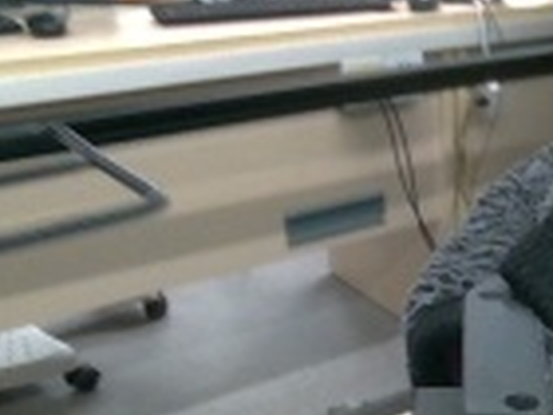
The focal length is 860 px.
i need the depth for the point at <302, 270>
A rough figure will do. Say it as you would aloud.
Two hundred thirty-six centimetres
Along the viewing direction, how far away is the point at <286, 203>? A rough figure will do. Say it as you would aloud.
One hundred sixty-three centimetres
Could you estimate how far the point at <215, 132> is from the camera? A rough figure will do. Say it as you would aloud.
One hundred fifty-five centimetres
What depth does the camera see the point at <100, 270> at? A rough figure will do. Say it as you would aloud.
One hundred fifty-three centimetres
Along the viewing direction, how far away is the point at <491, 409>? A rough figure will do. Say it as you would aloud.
Seven centimetres
